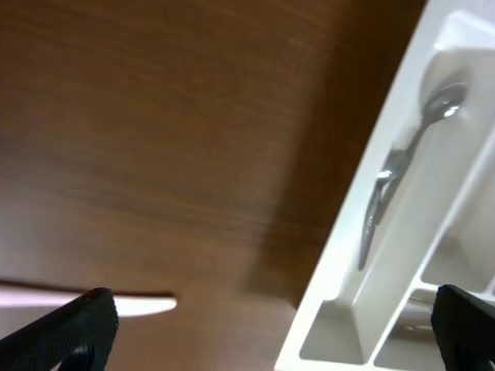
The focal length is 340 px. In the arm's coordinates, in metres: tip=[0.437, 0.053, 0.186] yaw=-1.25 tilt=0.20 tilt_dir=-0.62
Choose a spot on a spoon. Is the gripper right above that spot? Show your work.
Spoon: pixel (444, 102)
Where the gripper would land: (238, 150)
Offset right in the image: about 0.163 m
Offset up in the image: about 0.038 m
Image right, in the arm's axes = (cos(yaw), sin(yaw)) = (cos(-1.25), sin(-1.25)) = (0.315, -0.949)
Image up, in the arm's axes = (-sin(yaw), cos(yaw)) = (0.949, 0.315)
Move = offset right * image right + offset up * image up = 0.163 * (0.315, -0.949) + 0.038 * (0.949, 0.315) = (0.087, -0.143) m
Goal = tip + move = (0.437, 0.053) + (0.087, -0.143) = (0.524, -0.090) m
Length of the move = sqrt(0.087^2 + (-0.143)^2) = 0.167 m
Lined up (within 0.02 m)? 0.167 >= 0.02, so no
